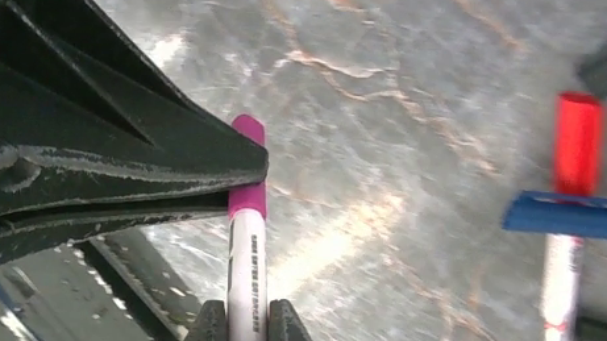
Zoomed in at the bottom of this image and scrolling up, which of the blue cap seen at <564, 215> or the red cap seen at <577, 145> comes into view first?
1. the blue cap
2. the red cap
1
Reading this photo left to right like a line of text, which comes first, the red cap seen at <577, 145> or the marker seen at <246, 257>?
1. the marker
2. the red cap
1
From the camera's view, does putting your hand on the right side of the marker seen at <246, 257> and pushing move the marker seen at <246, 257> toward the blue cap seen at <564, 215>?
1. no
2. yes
1
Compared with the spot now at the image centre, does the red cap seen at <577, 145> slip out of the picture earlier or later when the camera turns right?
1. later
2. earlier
1
